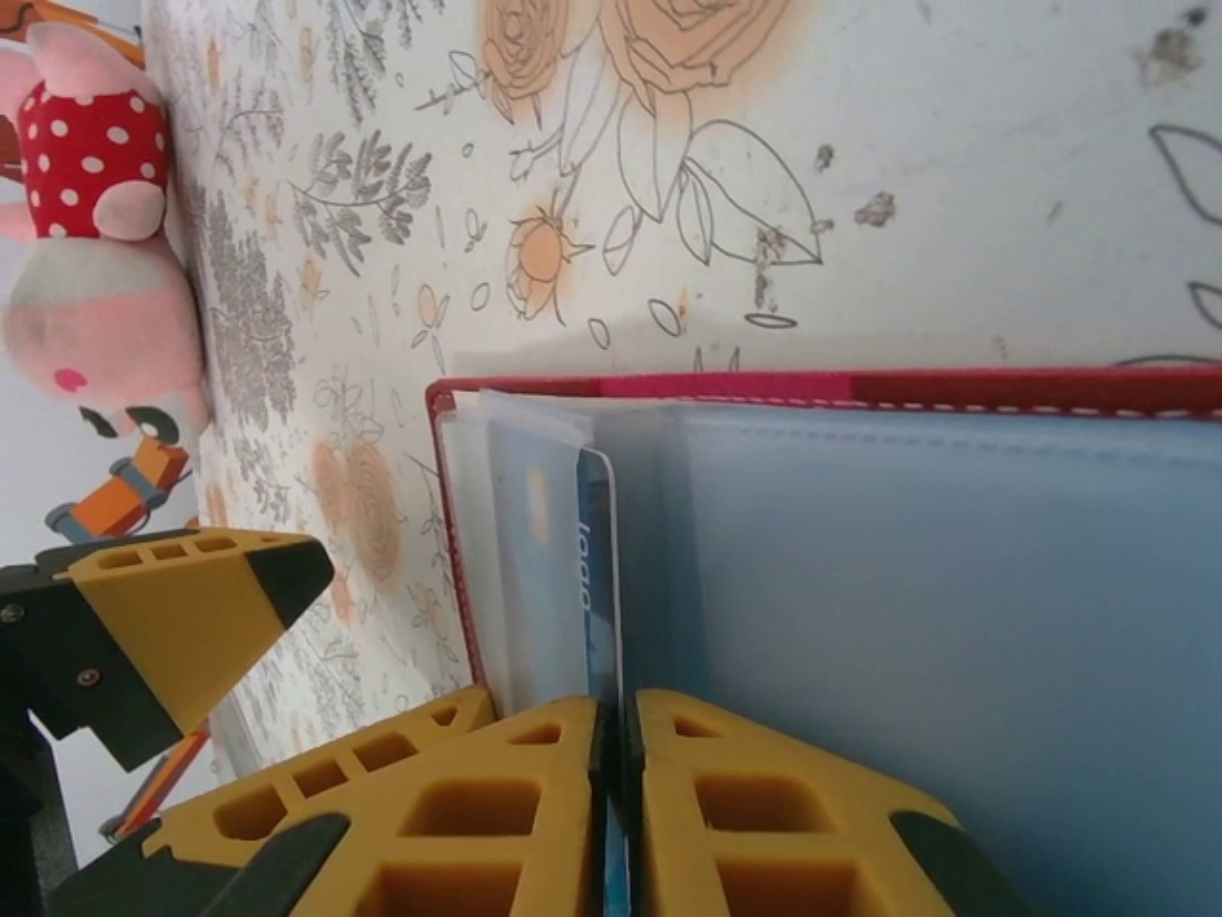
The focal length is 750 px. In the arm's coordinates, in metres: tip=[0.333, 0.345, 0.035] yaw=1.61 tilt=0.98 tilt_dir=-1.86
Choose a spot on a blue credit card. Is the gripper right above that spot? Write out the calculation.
Blue credit card: pixel (596, 574)
Spot straight below the gripper: (716, 693)
Offset right in the picture: about -0.009 m
Offset up in the picture: about 0.017 m
Picture right, in the arm's axes = (cos(yaw), sin(yaw)) = (cos(1.61), sin(1.61)) = (-0.039, 0.999)
Picture up, in the arm's axes = (-sin(yaw), cos(yaw)) = (-0.999, -0.039)
Move = offset right * picture right + offset up * picture up = -0.009 * (-0.039, 0.999) + 0.017 * (-0.999, -0.039) = (-0.017, -0.010) m
Goal = tip + move = (0.333, 0.345) + (-0.017, -0.010) = (0.316, 0.335) m
Length of the move = sqrt((-0.017)^2 + (-0.010)^2) = 0.01972 m
Lined up (within 0.02 m)? 0.01972 < 0.02, so yes
